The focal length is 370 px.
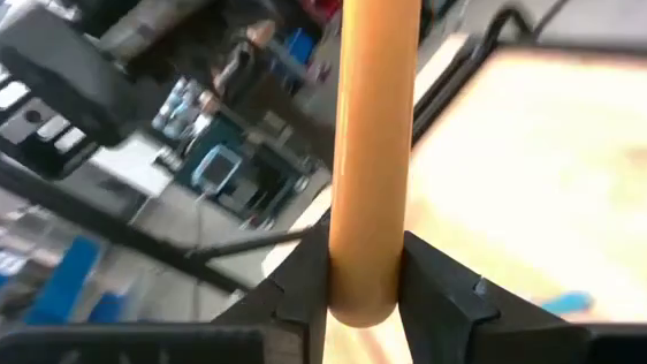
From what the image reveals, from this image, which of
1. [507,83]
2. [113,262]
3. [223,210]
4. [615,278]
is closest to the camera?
[615,278]

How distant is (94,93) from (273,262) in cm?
83.3

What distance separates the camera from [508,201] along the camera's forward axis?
0.537m

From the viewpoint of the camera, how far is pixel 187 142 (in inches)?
108.33

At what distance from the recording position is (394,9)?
8.3 centimetres

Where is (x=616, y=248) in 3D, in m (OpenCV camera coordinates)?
(0.318, 0.072, 0.402)

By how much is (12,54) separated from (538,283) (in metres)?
0.510

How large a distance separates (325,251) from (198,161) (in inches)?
110.21

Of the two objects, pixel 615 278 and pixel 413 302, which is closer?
pixel 413 302

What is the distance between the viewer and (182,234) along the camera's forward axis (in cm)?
444.9

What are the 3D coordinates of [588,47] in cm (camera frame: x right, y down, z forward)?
(40.1, -20.3, 56.0)

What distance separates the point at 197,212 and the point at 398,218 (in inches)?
185.20

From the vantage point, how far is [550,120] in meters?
0.558

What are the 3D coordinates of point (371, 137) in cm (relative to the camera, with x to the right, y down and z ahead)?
(1.1, -1.0, 8.6)

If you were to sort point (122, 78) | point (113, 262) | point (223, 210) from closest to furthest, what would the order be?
point (122, 78) < point (223, 210) < point (113, 262)

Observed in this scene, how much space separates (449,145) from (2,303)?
147.60 inches

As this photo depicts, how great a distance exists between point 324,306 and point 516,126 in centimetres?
61.6

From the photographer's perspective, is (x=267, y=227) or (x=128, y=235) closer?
(x=128, y=235)

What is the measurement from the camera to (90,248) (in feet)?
12.385

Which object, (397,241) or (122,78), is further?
(122,78)

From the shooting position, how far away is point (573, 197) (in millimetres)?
468

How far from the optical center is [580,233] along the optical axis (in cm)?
43.8

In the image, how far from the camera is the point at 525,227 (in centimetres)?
49.5
